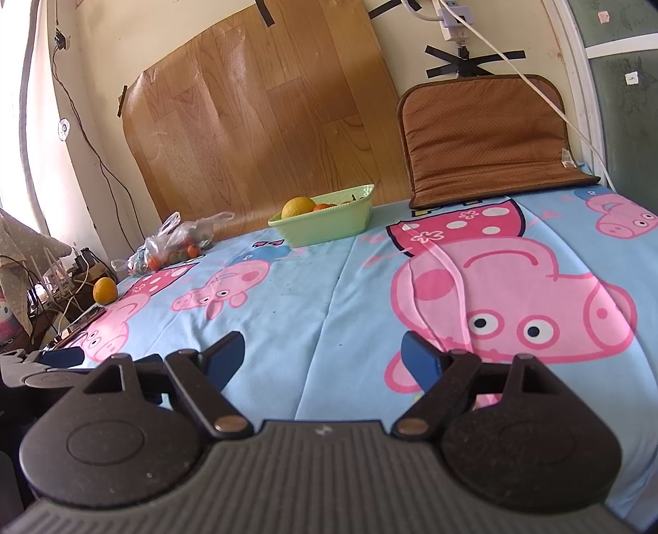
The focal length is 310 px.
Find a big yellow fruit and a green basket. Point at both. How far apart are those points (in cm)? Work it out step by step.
Big yellow fruit: pixel (300, 204), depth ≈ 40.9 cm
Green basket: pixel (339, 221), depth ≈ 36.7 cm
Gap across the image ≈ 5.8 cm
Depth gap = 40.9 - 36.7 = 4.2 cm
Straight-line distance = √(gap across the image² + depth gap²) = √(5.8² + 4.2²) = 7.2 cm
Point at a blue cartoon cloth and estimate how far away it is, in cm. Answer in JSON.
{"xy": [551, 275], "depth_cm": 17.5}
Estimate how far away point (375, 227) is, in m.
0.39
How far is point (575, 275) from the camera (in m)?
0.16
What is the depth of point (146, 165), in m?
0.62
